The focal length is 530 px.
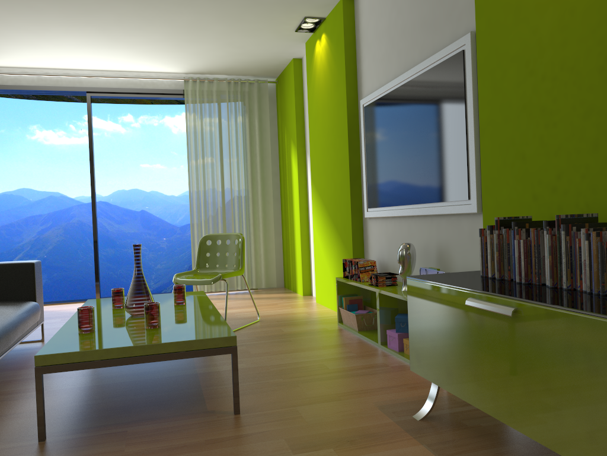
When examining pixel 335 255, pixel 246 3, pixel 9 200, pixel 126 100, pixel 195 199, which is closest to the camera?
pixel 246 3

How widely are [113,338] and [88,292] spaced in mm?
10280

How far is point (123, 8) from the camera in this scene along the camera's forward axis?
4303 mm

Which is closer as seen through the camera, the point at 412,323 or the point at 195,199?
the point at 412,323

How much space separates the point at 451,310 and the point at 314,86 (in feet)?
11.9

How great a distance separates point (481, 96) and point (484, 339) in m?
1.31

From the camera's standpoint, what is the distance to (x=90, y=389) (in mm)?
2754

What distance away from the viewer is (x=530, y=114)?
2213 mm

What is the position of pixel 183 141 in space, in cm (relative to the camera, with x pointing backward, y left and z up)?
(-1236, 282, 204)

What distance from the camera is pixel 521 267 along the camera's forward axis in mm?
1873

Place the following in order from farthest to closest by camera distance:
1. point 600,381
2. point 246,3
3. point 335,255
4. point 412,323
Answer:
point 335,255 → point 246,3 → point 412,323 → point 600,381

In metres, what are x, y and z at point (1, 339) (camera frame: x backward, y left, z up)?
(-2.76, 1.59, -0.59)

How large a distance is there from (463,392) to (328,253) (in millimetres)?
3083

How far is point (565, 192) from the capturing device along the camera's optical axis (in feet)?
6.70

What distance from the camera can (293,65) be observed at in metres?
5.81

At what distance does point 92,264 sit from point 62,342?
10.2 m

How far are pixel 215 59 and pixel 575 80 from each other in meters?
4.46

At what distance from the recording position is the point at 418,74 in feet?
10.8

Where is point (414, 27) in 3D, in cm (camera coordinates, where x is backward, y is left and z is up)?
(-335, -71, 128)

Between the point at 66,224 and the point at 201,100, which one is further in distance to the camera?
the point at 66,224

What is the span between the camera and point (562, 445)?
1.41 m

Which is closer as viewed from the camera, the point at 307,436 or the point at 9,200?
the point at 307,436

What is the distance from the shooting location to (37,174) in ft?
37.3
